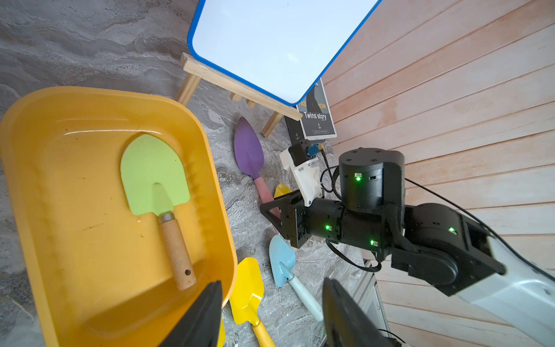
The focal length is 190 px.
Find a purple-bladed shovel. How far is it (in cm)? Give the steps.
Position in the image: (249, 154)
Endpoints: (240, 118), (257, 189)
Apparent span = √((257 - 240)² + (189 - 118)²) = 73 px
True span ≈ 13.5 cm
Depth = focal length · true span / apparent span = 190 · 13.5 / 73 = 35.1 cm
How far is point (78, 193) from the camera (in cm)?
20.4
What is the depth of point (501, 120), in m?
0.438
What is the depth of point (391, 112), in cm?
56.8
